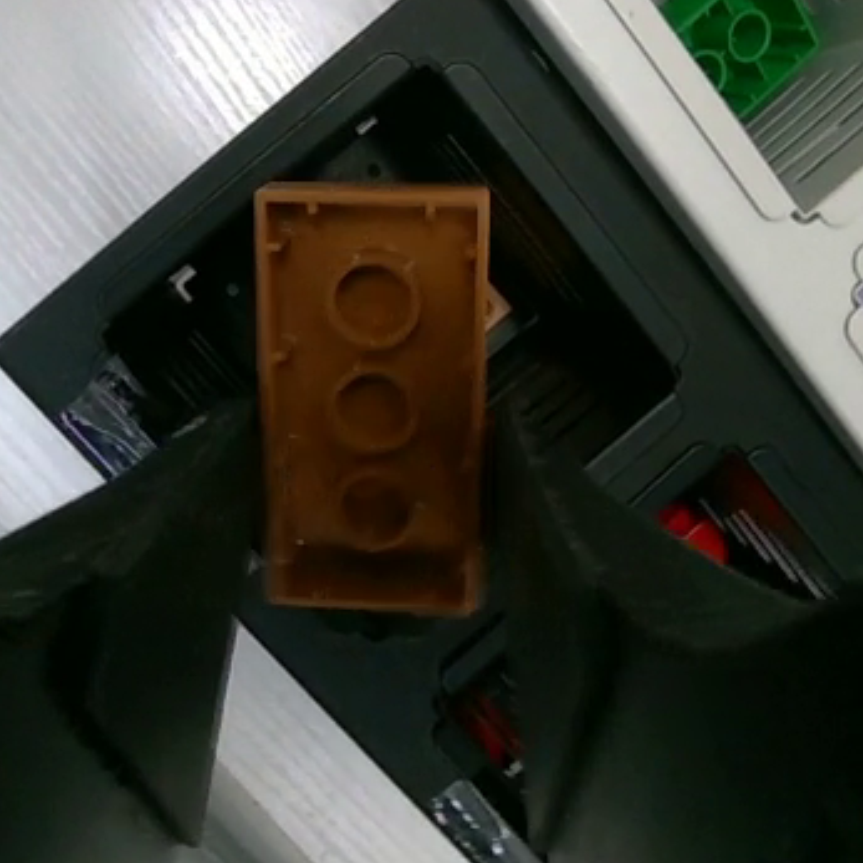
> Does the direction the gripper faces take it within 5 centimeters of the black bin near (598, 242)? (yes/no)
Yes.
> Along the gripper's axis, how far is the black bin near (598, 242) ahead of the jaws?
4.0 centimeters.
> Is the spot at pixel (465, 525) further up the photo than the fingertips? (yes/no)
No.
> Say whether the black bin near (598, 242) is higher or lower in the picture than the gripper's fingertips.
Higher.
